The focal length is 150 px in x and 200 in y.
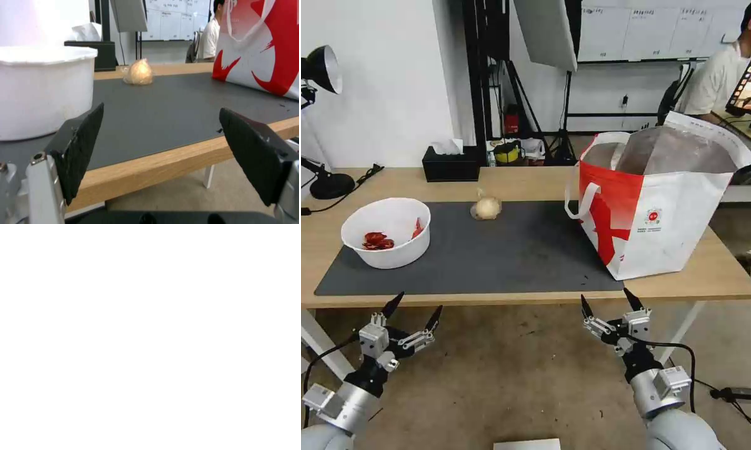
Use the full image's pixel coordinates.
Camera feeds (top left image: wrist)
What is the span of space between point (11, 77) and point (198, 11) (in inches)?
142.15

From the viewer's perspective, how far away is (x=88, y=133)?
103 millimetres

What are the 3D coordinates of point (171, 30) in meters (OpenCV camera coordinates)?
(0.458, -1.250, 3.056)

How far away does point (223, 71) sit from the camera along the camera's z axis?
0.555 m

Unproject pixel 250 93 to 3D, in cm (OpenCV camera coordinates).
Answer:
(31.0, -4.4, 45.4)

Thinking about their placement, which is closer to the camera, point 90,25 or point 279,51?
point 279,51

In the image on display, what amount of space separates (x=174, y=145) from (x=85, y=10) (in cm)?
69.8

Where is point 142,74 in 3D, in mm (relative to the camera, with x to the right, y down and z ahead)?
(-22, -91, 483)

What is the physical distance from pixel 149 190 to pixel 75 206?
3.718ft

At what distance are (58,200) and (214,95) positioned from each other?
0.435 metres

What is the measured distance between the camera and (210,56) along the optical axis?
2036mm

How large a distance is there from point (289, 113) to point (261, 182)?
0.363m

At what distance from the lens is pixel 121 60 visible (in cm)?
292.5

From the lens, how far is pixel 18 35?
2.098 feet

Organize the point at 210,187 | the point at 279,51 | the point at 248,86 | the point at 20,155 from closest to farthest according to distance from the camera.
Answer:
the point at 20,155
the point at 279,51
the point at 248,86
the point at 210,187

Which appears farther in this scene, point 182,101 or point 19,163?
point 182,101

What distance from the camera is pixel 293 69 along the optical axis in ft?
1.241

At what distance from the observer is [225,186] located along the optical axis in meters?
1.275

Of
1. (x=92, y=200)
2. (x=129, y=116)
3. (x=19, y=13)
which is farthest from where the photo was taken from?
(x=19, y=13)

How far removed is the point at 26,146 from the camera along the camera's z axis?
0.752ft

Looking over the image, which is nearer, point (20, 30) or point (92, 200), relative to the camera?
point (92, 200)

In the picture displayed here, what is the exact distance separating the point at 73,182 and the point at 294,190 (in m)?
0.109

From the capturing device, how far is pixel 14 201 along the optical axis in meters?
0.071
